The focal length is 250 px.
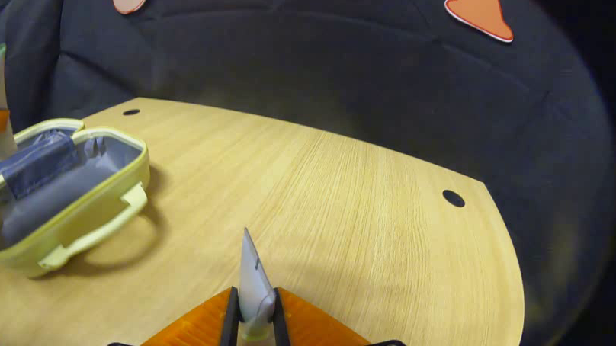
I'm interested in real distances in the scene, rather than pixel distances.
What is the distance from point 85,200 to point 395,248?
0.378m

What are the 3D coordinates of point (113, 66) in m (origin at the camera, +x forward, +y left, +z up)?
(0.583, 0.643, 0.457)

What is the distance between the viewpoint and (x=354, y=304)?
0.220 meters

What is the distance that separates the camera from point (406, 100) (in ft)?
1.505

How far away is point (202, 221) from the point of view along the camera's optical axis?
11.12 inches

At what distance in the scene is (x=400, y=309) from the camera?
0.219 meters

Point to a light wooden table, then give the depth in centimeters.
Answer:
(355,196), 38.1 centimeters

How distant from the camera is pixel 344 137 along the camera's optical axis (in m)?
0.563

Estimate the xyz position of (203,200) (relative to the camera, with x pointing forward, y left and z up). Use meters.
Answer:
(0.314, 0.142, -0.043)

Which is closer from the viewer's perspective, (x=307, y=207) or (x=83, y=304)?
(x=83, y=304)

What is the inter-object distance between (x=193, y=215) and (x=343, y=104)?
395 mm

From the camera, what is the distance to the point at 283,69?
496 mm

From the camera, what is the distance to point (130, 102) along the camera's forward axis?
63.2 cm

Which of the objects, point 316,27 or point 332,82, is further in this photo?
point 332,82

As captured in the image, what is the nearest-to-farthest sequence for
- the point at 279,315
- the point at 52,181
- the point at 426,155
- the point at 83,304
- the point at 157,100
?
the point at 279,315, the point at 83,304, the point at 52,181, the point at 426,155, the point at 157,100

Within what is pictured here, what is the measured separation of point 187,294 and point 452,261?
13.71 inches

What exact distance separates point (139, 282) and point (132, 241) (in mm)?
67

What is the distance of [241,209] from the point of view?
314mm
